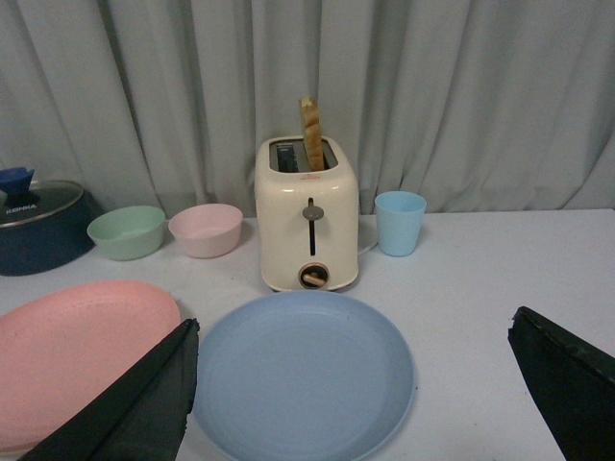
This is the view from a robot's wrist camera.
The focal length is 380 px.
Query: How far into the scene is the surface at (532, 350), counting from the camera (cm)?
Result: The surface at (532, 350) sits about 9.1 centimetres away.
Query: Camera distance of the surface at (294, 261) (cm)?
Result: 47.8 centimetres from the camera.
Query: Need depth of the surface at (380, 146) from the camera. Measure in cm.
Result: Looks like 63.0 centimetres.
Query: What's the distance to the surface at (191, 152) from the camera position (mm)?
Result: Roughly 621 millimetres.
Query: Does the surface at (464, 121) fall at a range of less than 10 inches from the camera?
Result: no
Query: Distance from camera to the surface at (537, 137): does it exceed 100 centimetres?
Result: no
